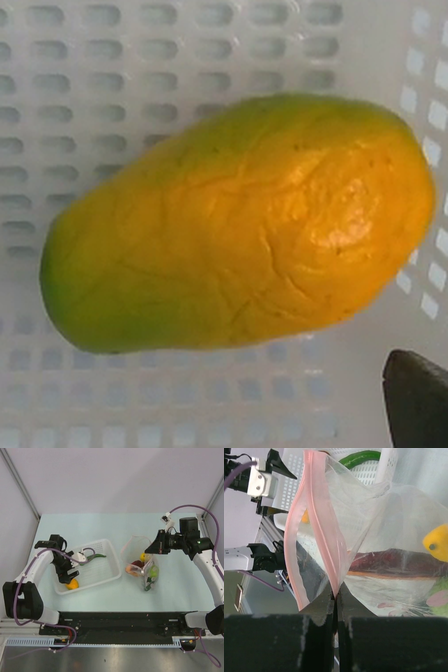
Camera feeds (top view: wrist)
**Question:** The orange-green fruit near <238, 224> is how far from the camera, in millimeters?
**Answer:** 161 millimetres

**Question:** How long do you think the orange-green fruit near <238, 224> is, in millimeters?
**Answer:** 108 millimetres

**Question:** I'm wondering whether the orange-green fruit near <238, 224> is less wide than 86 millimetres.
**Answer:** yes

